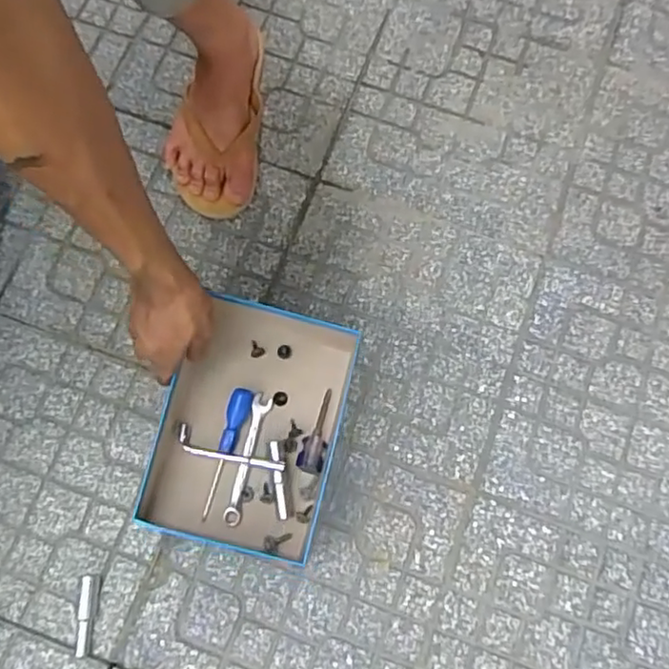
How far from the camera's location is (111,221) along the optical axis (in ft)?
1.52

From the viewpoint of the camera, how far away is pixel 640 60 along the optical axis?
0.87 metres

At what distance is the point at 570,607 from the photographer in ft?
2.28

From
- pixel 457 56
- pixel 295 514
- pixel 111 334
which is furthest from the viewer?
pixel 457 56

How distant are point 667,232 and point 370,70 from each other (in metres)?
0.43

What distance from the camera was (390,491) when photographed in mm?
730

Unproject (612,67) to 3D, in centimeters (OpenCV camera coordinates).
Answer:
(36.8, -35.4, 86.6)

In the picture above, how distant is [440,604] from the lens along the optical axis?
0.70m

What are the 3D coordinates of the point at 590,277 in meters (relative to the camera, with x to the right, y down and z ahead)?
(0.312, -0.069, 0.797)

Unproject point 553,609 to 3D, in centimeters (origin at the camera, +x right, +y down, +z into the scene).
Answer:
(23.3, 29.2, 69.5)

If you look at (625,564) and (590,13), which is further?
(590,13)

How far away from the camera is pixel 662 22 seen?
2.881ft

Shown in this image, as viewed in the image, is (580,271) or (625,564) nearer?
(625,564)

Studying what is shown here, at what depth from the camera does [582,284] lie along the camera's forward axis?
79.4cm

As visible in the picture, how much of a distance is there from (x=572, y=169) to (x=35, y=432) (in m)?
0.72

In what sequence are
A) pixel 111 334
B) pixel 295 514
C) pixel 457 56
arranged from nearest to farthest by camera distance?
pixel 295 514
pixel 111 334
pixel 457 56

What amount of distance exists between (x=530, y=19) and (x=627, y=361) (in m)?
0.48

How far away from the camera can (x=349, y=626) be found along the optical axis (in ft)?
2.26

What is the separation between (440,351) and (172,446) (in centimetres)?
32.3

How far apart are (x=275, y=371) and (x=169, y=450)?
137mm

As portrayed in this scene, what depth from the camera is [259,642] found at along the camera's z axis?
0.68 m

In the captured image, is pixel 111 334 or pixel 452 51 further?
pixel 452 51

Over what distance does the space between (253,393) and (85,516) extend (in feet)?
0.76
